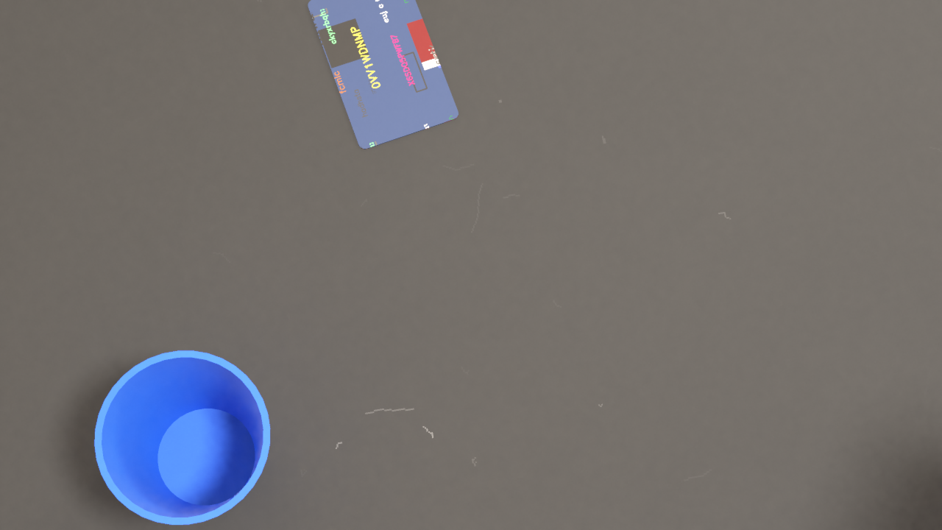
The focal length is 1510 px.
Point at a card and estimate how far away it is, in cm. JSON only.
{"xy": [383, 67], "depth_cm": 78.3}
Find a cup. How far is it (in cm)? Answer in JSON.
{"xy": [182, 437], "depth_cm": 73.1}
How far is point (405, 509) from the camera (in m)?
0.73
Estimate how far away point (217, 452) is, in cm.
73.0
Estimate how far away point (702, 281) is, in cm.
76.4
